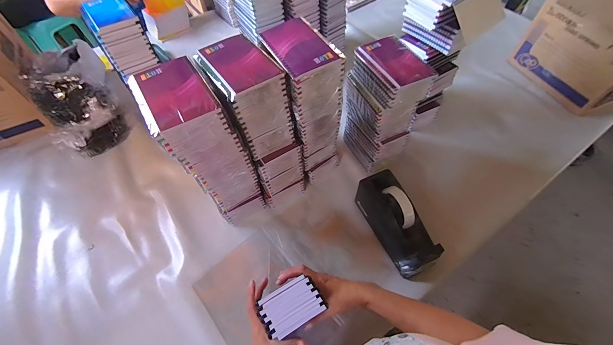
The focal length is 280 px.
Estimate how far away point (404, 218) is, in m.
0.53
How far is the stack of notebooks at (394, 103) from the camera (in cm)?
62.0
